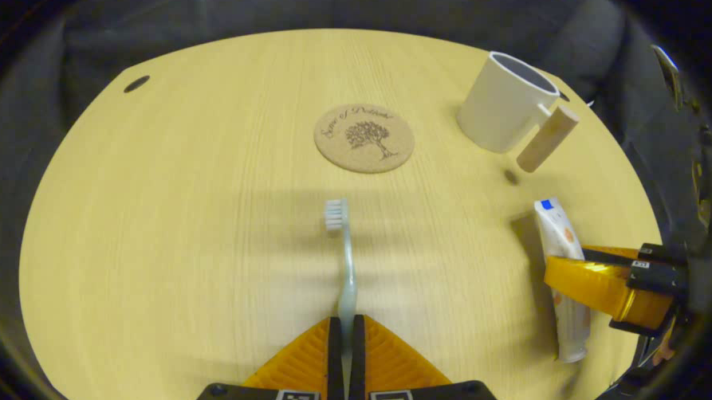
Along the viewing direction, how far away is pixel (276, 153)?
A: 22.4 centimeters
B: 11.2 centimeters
A

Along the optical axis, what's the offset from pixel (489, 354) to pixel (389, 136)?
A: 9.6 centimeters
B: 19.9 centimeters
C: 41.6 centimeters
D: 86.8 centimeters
A

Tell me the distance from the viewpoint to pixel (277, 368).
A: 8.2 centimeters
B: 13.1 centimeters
A

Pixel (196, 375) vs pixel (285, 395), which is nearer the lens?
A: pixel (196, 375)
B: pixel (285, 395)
B

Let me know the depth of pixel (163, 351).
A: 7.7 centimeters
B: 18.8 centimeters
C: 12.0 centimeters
C

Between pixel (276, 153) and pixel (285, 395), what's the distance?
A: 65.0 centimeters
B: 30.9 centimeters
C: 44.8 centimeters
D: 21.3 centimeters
D

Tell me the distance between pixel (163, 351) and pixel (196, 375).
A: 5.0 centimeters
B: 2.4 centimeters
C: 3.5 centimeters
C

